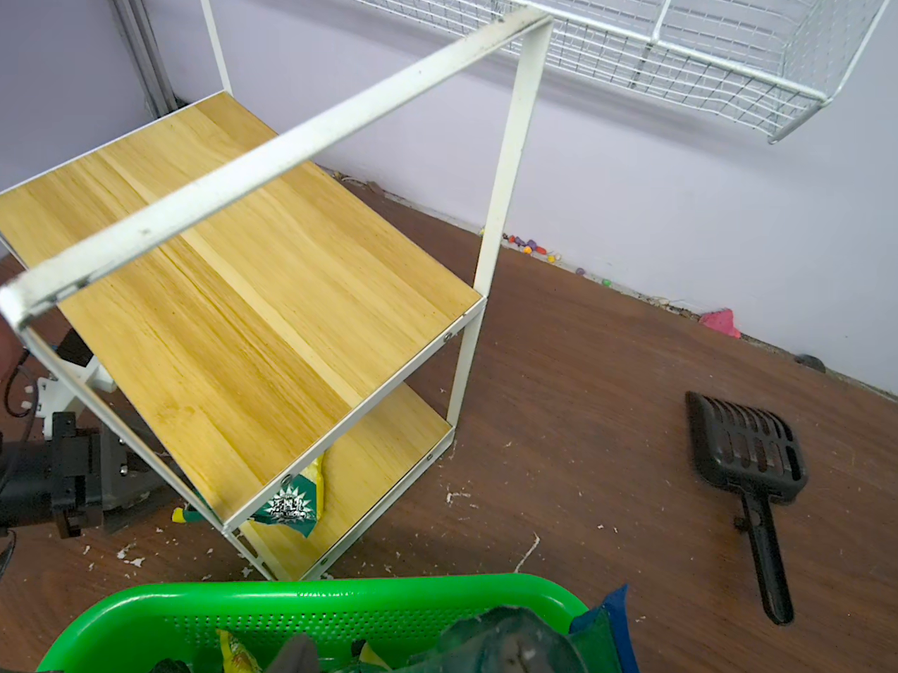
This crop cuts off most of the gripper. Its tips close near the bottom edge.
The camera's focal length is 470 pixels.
the green basket at pixel (155, 623) depth from viewpoint: 33.0 centimeters.
the green basket at pixel (155, 623) left or right of hand: Left.
